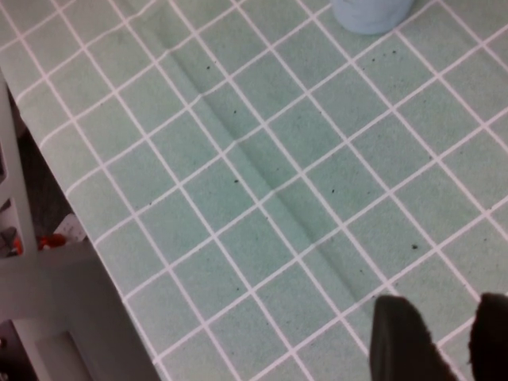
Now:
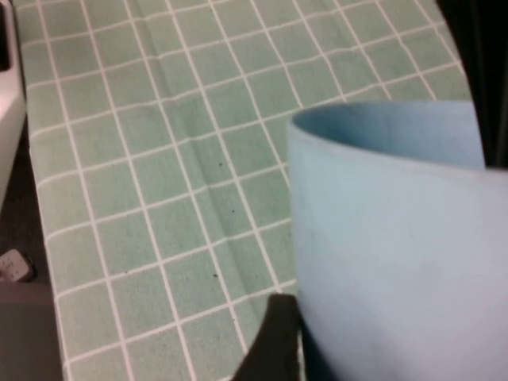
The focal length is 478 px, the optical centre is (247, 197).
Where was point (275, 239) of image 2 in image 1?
[285, 127]
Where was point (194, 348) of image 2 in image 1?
[236, 255]
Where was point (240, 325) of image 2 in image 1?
[274, 220]
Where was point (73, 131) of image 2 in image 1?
[53, 82]
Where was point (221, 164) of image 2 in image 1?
[208, 67]
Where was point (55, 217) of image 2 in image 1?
[67, 172]
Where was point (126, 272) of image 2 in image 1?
[150, 203]
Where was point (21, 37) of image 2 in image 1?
out of view
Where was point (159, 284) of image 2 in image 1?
[184, 206]
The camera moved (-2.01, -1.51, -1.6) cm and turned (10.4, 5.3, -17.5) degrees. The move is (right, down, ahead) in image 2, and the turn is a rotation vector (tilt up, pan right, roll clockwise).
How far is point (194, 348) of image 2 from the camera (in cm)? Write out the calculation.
Match in image 1: (236, 255)
Lens distortion: small
With the camera's turn undone = (236, 255) rotated by (-10.4, -5.3, 17.5) degrees = (159, 332)
Parallax in x = 159 - 194 = -35 px
Pixels from centre = 159 - 247 = -88 px
Depth = (focal length · move right - pixels from centre · move ahead) / parallax = (478 · (-2.01) - (-88) · (-1.6)) / (-35) = (-960.78 - 140.8) / (-35) = -1101.58 / (-35) = 31.5 cm
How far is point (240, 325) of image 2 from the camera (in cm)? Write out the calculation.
Match in image 1: (274, 220)
Lens distortion: small
With the camera's turn undone = (274, 220) rotated by (-10.4, -5.3, 17.5) degrees = (209, 308)
Parallax in x = 209 - 240 = -31 px
Pixels from centre = 209 - 247 = -38 px
Depth = (focal length · move right - pixels from centre · move ahead) / parallax = (478 · (-2.01) - (-38) · (-1.6)) / (-31) = (-960.78 - 60.8) / (-31) = -1021.58 / (-31) = 33.0 cm
